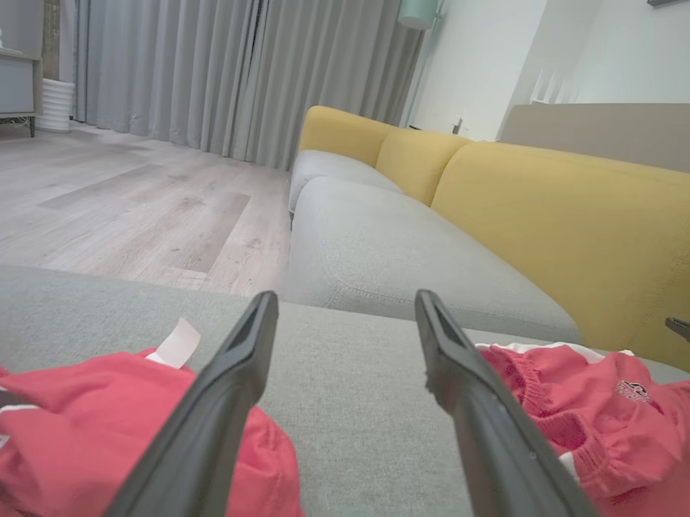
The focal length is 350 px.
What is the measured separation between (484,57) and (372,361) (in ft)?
7.646

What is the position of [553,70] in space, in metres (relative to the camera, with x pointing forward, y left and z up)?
(1.711, -1.014, 0.917)

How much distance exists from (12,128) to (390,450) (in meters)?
3.273

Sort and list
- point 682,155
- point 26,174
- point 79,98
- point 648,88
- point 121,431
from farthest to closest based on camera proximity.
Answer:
point 79,98 > point 26,174 > point 648,88 > point 682,155 > point 121,431

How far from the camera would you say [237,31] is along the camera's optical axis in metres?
3.098

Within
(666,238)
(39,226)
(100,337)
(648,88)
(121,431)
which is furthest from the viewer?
(648,88)

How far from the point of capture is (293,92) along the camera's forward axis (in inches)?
131.14

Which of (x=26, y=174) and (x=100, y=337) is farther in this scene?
(x=26, y=174)

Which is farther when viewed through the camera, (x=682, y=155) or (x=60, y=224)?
(x=60, y=224)

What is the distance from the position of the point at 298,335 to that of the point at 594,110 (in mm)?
1441

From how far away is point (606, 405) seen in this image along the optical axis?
0.957 feet

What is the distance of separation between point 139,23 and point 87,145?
1.338m

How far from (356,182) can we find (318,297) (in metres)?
1.026

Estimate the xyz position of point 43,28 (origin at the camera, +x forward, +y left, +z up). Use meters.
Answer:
(2.335, 2.058, 1.580)

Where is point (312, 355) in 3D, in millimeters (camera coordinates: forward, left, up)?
(309, 29, -86)

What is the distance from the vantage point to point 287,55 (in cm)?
321.9

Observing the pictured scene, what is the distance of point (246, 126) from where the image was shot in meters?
3.360

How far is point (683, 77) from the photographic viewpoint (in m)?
1.212

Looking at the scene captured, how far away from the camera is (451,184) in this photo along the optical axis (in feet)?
5.043

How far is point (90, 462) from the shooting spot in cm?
13.4

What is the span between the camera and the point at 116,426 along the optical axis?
0.533 feet

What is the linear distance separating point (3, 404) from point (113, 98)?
381.8 cm

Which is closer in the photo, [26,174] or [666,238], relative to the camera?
[666,238]
